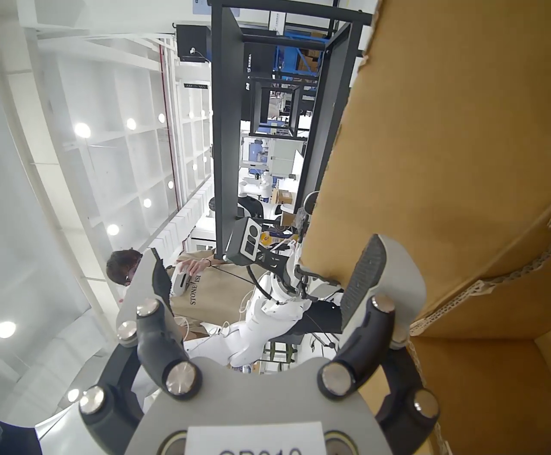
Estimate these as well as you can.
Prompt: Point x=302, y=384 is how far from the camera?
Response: about 5.9 centimeters

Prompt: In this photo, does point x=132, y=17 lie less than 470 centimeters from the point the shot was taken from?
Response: yes

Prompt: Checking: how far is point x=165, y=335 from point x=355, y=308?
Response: about 7.1 centimeters

